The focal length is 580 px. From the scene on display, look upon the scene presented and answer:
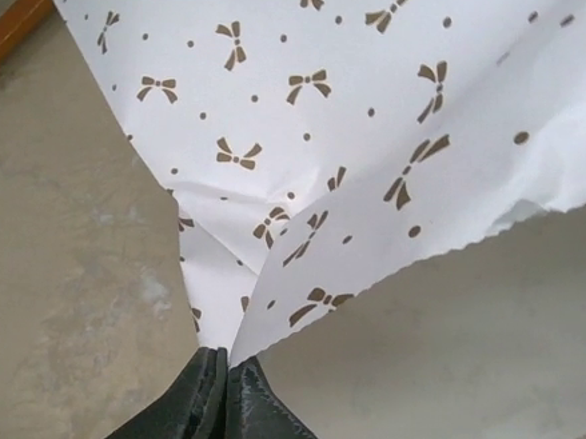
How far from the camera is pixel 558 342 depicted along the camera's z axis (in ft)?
1.062

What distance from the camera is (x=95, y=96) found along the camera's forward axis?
39.7 cm

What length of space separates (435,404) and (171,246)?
19.2cm

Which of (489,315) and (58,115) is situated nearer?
(489,315)

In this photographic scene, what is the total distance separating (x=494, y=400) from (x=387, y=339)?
0.225 feet

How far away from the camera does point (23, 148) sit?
0.405 metres

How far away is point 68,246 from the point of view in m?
0.392

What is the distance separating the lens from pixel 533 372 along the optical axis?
1.066ft

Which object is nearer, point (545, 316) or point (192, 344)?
point (545, 316)

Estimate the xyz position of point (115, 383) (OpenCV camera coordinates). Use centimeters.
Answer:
(-12.1, 11.1, 37.6)

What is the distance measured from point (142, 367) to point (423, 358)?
18.2 cm

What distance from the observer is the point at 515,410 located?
1.066 feet

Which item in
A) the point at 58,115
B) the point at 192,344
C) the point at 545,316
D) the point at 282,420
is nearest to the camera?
the point at 282,420

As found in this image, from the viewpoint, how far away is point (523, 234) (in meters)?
0.333

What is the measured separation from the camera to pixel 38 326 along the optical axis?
39.2 cm

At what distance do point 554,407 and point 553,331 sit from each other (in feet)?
0.139

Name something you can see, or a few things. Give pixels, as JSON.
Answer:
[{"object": "bag", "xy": [378, 98]}]

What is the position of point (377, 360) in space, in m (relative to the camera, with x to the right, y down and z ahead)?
(0.050, 0.085, 0.343)
